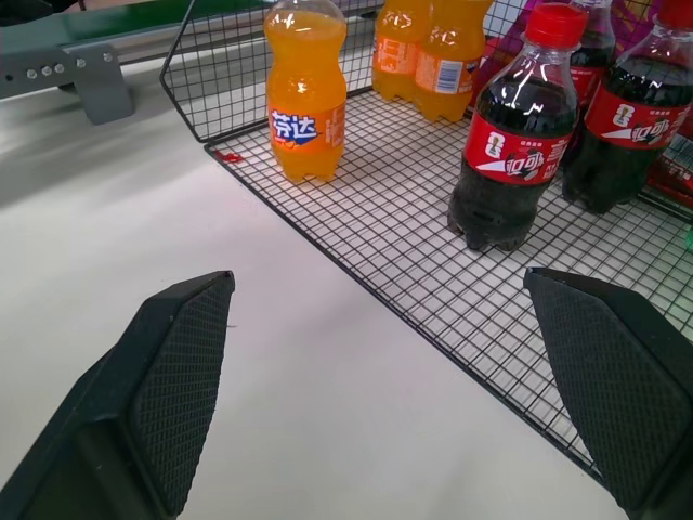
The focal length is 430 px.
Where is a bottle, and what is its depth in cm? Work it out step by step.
Pixel: (305, 91)
Opposite edges: (267, 91), (347, 91)
Apparent size = 347 - 267 = 80 px
True size: about 5.9 cm
Depth = focal length * true size / apparent size = 430 * 5.9 / 80 = 31.7 cm
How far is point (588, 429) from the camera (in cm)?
7.8
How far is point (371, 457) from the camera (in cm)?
20.8
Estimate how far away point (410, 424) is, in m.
0.22
